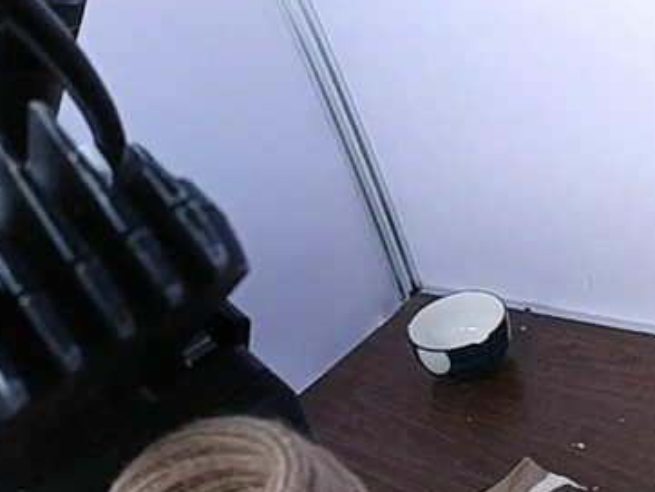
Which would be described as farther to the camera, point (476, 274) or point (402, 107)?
point (476, 274)

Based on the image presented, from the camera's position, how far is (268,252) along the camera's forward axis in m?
0.79

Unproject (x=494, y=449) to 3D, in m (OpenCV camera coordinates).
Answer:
(0.163, 0.190, 0.550)

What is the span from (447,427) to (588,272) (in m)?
0.24

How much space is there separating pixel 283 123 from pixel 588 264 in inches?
16.47

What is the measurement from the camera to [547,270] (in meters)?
0.71

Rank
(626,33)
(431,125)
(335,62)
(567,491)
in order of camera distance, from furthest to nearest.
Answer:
(335,62) → (431,125) → (626,33) → (567,491)

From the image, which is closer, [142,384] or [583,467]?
[142,384]

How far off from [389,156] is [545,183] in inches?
9.43

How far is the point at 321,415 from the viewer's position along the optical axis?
2.300 feet

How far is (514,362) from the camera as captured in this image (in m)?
0.66

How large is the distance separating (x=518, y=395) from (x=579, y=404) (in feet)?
0.23

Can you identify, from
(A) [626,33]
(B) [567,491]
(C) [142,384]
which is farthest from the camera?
(A) [626,33]

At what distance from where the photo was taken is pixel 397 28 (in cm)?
70.2

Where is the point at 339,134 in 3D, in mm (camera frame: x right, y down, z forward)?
(17, -155, 848)

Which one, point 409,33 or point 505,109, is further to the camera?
point 409,33

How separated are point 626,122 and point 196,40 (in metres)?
0.49

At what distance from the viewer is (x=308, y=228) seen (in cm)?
82.5

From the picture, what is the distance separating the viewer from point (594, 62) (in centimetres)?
53.8

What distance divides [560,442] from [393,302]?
437 mm

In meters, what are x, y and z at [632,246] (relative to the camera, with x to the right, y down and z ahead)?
(0.327, -0.004, 0.605)

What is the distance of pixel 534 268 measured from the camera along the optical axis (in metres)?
0.73

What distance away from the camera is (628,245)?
1.992 ft
